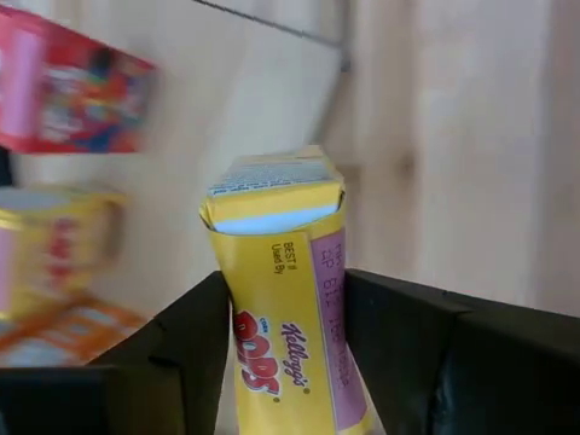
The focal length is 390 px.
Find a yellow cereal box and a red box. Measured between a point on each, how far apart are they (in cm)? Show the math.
Yellow cereal box: at (30, 235), depth ≈ 24.1 cm
Red box: at (59, 88), depth ≈ 22.2 cm
Gap across the image ≈ 8.9 cm
Depth gap = 24.1 - 22.2 = 1.9 cm
Total distance = √(gap across the image² + depth gap²) = √(8.9² + 1.9²) = 9.1 cm
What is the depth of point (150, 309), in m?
0.348
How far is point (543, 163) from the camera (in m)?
0.299
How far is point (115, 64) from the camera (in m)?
0.258
